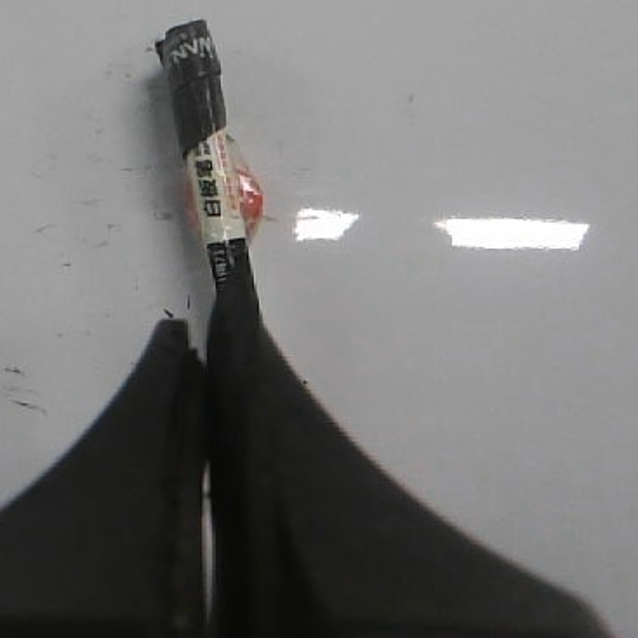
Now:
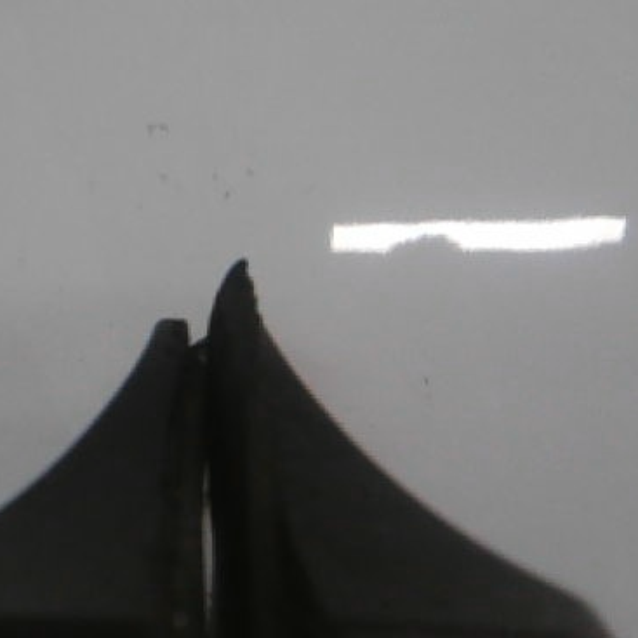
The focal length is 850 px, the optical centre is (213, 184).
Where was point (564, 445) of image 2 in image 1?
[562, 164]
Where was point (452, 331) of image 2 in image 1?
[453, 44]
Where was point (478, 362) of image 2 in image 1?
[478, 77]
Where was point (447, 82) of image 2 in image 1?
out of view
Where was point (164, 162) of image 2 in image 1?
out of view
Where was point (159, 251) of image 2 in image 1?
out of view
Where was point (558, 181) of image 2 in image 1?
out of view
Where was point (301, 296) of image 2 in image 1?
[294, 2]
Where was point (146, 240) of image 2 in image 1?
out of view
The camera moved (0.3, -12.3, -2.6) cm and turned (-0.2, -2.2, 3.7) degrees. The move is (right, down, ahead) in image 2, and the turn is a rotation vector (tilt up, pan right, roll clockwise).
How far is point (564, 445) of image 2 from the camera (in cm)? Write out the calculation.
Match in image 1: (562, 164)
Lens distortion: small
Corrected for the turn = (562, 164) rotated by (0.2, 2.2, -3.7) degrees = (599, 137)
Disparity in y = 137 - 445 = -308 px
Pixels from centre = 137 - 184 = -47 px
Depth = (focal length × move down - pixels from centre × move ahead) / disparity = (850 × (-12.3) - (-47) × (-2.6)) / (-308) = (-10455 - 122.2) / (-308) = -10577.2 / (-308) = 34.3 cm
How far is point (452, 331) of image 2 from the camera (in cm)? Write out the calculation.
Match in image 1: (453, 44)
Lens distortion: small
Corrected for the turn = (453, 44) rotated by (0.2, 2.2, -3.7) degrees = (479, 23)
Disparity in y = 23 - 331 = -308 px
Pixels from centre = 23 - 184 = -161 px
Depth = (focal length × move down - pixels from centre × move ahead) / disparity = (850 × (-12.3) - (-161) × (-2.6)) / (-308) = (-10455 - 418.6) / (-308) = -10873.6 / (-308) = 35.3 cm
